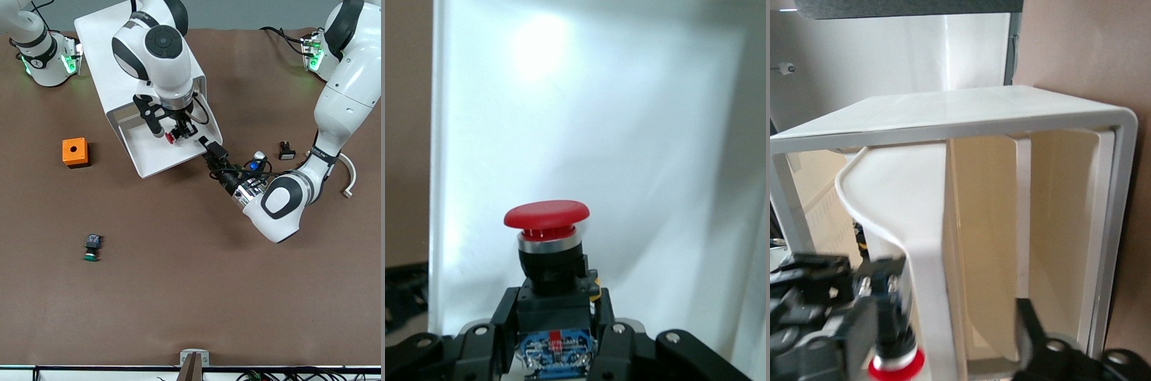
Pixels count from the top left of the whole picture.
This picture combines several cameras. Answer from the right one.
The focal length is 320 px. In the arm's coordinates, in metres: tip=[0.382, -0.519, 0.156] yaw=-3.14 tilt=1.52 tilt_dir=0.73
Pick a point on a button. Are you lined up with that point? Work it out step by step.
Button: pixel (896, 365)
Spot straight below the gripper: (957, 320)
Offset right in the picture ≈ 0.004 m
Offset up in the picture ≈ -0.049 m
Picture right, in the arm's axes = (cos(yaw), sin(yaw)) = (cos(-3.14), sin(-3.14)) = (-1.000, -0.002)
Picture up, in the arm's axes = (-sin(yaw), cos(yaw)) = (0.002, -1.000)
Move = offset right × picture right + offset up × picture up = 0.004 × (-1.000, -0.002) + (-0.049) × (0.002, -1.000) = (-0.004, 0.049) m
Target = tip + move = (0.382, -0.519) + (-0.004, 0.049) = (0.378, -0.470) m
Length of the move = √((-0.004)² + 0.049²) = 0.049 m
Lined up (within 0.02 m)? 0.049 ≥ 0.02, so no
